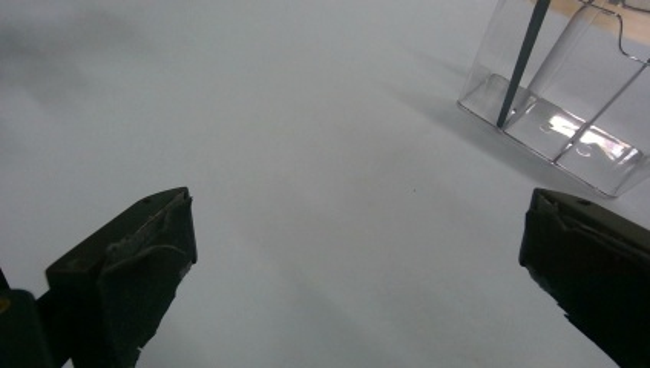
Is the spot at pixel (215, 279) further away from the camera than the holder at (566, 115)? No
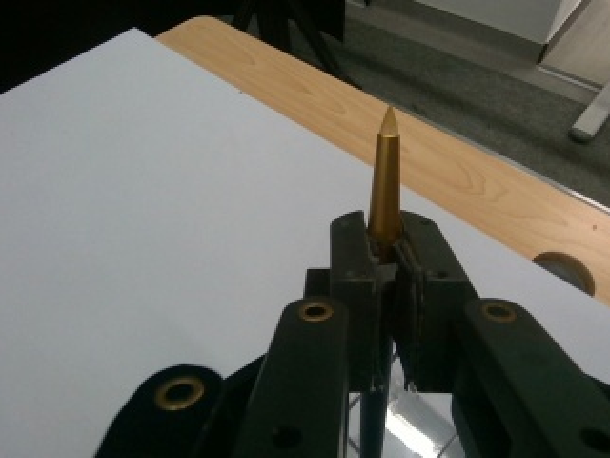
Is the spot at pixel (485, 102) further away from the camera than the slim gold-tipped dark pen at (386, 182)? Yes
